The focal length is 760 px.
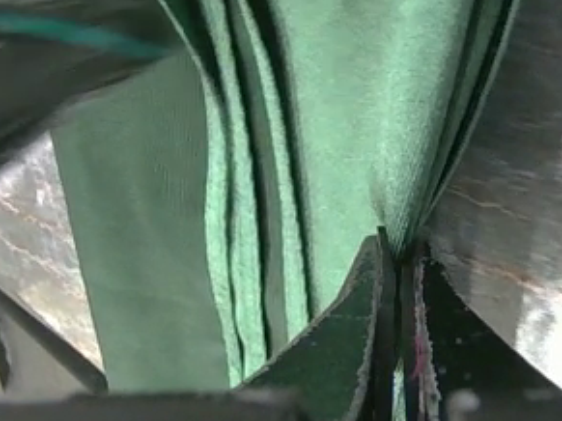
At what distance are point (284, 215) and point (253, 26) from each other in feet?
0.150

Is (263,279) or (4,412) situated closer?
(4,412)

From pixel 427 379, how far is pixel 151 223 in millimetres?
168

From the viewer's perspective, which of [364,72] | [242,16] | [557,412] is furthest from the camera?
[242,16]

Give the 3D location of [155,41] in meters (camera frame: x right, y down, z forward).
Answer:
(-0.029, -0.040, 0.181)

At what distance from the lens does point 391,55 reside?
14.0 centimetres

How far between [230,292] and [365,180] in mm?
76

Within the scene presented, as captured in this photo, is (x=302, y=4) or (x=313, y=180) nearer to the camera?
(x=302, y=4)

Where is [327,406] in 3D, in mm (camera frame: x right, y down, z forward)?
(5, 19, 74)

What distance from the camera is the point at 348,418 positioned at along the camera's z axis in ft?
0.220

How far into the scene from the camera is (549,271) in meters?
0.142

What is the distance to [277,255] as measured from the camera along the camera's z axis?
0.196 meters

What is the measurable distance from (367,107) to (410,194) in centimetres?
2.0

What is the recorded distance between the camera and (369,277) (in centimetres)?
12.0

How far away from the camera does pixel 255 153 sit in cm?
18.8

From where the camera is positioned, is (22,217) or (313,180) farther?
(22,217)

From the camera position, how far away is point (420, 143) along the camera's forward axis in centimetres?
14.1

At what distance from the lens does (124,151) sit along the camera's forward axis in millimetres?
233

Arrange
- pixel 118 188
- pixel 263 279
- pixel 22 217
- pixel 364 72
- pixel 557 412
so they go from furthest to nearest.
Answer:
pixel 22 217
pixel 118 188
pixel 263 279
pixel 364 72
pixel 557 412

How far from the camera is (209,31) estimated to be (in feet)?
0.591

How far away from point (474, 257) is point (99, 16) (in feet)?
0.318

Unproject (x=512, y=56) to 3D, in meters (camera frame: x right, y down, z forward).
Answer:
(0.041, -0.027, 0.127)

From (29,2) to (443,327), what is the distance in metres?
0.115
